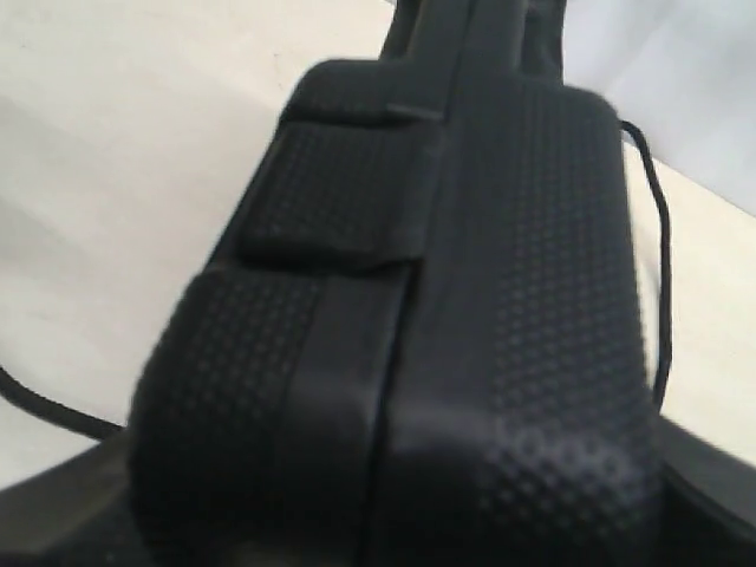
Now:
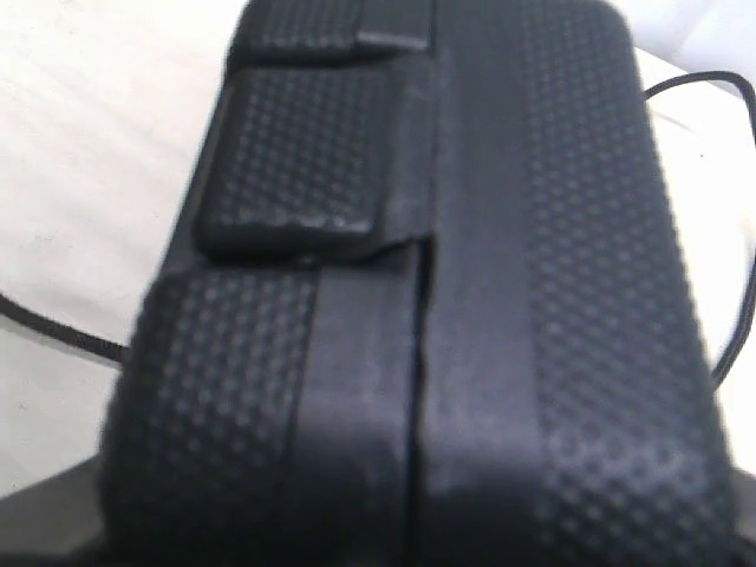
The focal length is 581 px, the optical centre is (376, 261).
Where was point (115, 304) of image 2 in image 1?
[85, 332]
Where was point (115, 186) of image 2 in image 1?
[83, 215]
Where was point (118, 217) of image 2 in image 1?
[87, 247]
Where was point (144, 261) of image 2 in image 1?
[114, 290]
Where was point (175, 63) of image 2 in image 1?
[142, 100]
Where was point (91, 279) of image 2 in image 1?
[60, 307]
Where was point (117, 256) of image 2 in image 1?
[86, 285]
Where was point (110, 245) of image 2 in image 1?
[79, 273]
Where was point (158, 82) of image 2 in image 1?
[125, 117]
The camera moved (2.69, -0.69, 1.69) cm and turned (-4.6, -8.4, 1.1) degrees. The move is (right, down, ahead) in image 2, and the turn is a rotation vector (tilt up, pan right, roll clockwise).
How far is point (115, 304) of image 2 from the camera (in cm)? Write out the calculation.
In image 1: (85, 332)
Lens distortion: small
With the camera's turn undone = (85, 332) rotated by (4.6, 8.4, -1.1) degrees = (187, 287)
Disparity in x = 187 - 115 = 72 px
Pixels from centre = 187 - 376 = -189 px
Depth = (focal length * move right - pixels from centre * move ahead) / disparity = (581 * 2.69 - (-189) * 1.69) / 72 = (1562.89 - (-319.41)) / 72 = 1882.3 / 72 = 26.1 cm
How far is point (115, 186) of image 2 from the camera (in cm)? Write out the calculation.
In image 1: (83, 215)
Lens distortion: small
With the camera's turn undone = (83, 215) rotated by (4.6, 8.4, -1.1) degrees = (180, 176)
Disparity in x = 180 - 115 = 65 px
Pixels from centre = 180 - 376 = -196 px
Depth = (focal length * move right - pixels from centre * move ahead) / disparity = (581 * 2.69 - (-196) * 1.69) / 65 = (1562.89 - (-331.24)) / 65 = 1894.13 / 65 = 29.1 cm
